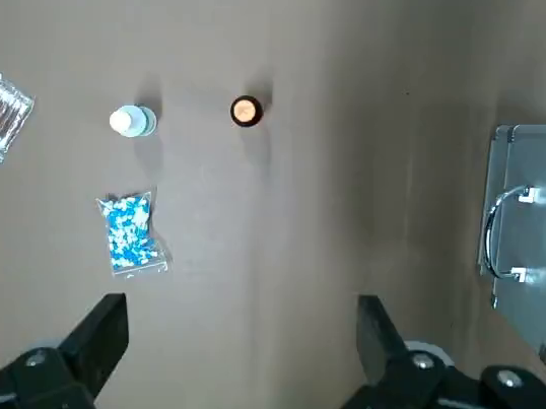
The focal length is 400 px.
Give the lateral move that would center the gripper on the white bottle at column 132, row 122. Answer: 0.183 m to the left
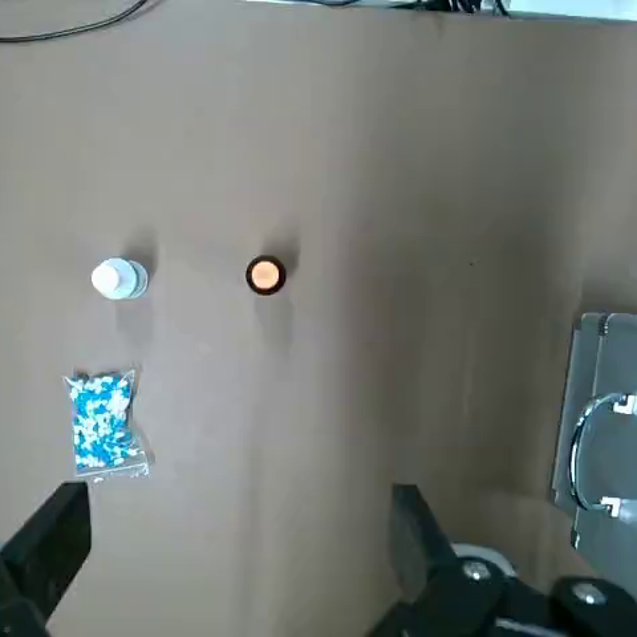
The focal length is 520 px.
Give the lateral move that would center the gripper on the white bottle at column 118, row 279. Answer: 0.161 m to the left
